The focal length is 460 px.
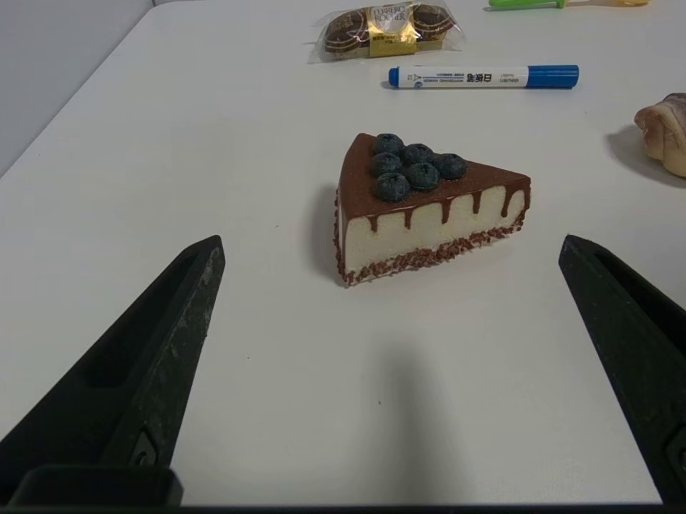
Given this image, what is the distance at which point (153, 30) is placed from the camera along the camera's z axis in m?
0.584

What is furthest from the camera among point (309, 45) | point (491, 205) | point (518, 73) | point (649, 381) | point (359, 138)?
point (309, 45)

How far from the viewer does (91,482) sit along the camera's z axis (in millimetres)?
65

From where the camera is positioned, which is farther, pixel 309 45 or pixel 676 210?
pixel 309 45

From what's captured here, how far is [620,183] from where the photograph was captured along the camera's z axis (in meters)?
0.326

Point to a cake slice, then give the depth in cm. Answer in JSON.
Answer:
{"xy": [423, 204], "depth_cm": 25.1}

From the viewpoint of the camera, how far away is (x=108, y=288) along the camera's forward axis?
0.965ft

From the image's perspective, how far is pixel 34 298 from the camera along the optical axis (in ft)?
0.962

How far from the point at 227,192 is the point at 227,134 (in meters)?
0.081

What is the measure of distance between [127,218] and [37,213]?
7.5 centimetres

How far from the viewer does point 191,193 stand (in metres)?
0.354

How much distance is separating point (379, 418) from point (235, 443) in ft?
0.230

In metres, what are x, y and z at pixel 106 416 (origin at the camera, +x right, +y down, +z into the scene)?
(-0.040, 0.027, 0.078)

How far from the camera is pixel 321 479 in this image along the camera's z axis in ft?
0.680

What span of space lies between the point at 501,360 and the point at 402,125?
23.1 centimetres

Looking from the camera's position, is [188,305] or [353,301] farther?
[353,301]

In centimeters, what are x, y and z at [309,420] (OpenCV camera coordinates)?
(-1.6, 8.0, 22.6)

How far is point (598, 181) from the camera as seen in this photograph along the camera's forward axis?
0.329 m
